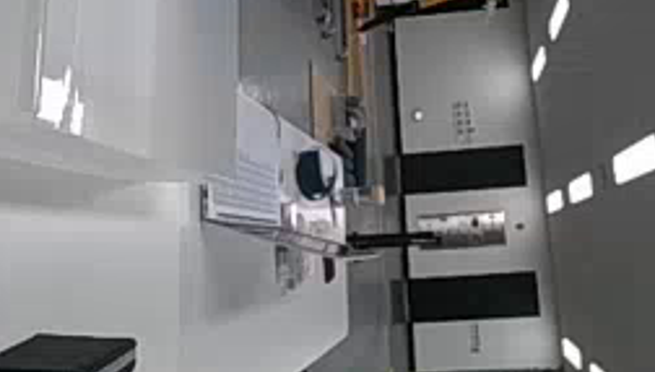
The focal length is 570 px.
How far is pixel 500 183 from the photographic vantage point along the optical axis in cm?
894.1

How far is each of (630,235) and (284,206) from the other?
4634mm

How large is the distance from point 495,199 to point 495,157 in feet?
2.228

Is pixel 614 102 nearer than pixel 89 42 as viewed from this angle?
No

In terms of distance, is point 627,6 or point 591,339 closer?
point 627,6

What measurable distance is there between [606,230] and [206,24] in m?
5.946

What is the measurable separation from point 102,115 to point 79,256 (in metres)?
0.123

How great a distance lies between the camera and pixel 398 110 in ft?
29.958

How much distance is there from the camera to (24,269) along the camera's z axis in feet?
1.368

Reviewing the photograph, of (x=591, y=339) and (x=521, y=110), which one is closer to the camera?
(x=591, y=339)

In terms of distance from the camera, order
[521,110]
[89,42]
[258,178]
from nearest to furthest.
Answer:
1. [89,42]
2. [258,178]
3. [521,110]

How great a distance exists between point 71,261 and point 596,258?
21.871ft

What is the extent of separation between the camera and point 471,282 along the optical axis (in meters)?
9.151

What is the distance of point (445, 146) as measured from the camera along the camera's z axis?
904.5 centimetres

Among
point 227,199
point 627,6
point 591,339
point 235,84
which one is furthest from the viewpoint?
point 591,339

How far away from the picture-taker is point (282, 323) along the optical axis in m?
1.290

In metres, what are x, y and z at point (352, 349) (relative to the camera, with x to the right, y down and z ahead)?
(0.279, 1.691, 6.048)

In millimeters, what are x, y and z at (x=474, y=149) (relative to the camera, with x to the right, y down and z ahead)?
(2393, -593, 8962)

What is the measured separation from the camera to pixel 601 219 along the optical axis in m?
5.823

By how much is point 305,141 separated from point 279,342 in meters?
0.540

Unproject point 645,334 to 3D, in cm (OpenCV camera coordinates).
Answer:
(277.6, 130.4, 471.5)

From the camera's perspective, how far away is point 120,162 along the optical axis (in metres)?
0.428

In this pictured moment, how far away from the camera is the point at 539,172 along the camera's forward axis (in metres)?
8.793
